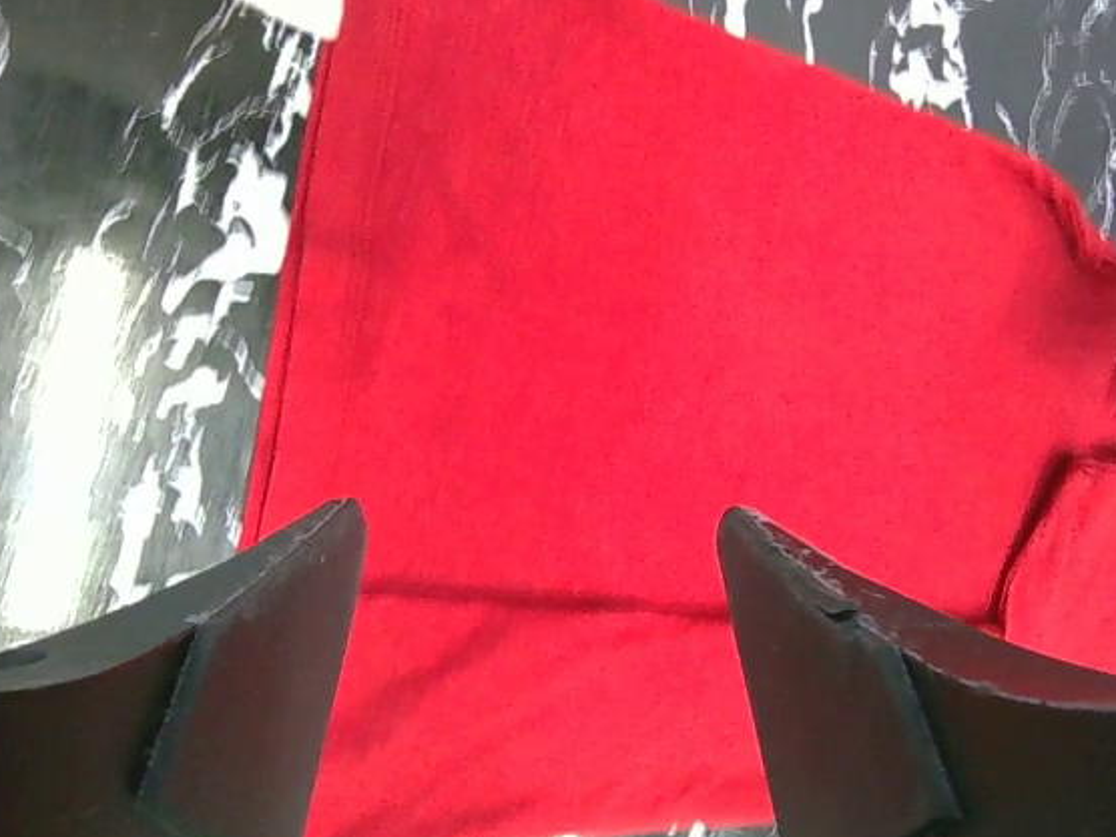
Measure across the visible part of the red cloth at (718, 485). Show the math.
Physical span ~ 37.6 cm
Endpoints: (718, 31), (718, 821)
Span in pixels = 821 - 31 = 790 px
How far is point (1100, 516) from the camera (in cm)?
44.7
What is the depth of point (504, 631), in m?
0.33
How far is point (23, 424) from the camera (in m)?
0.26
